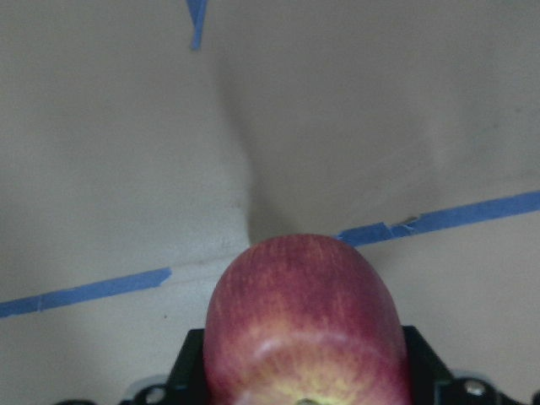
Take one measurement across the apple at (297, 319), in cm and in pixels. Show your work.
True size ≈ 7.0 cm
Endpoints: (206, 319), (398, 319)
Apparent size = 398 - 206 = 192 px
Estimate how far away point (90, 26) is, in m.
0.171
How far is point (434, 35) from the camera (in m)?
0.160
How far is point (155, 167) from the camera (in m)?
0.194
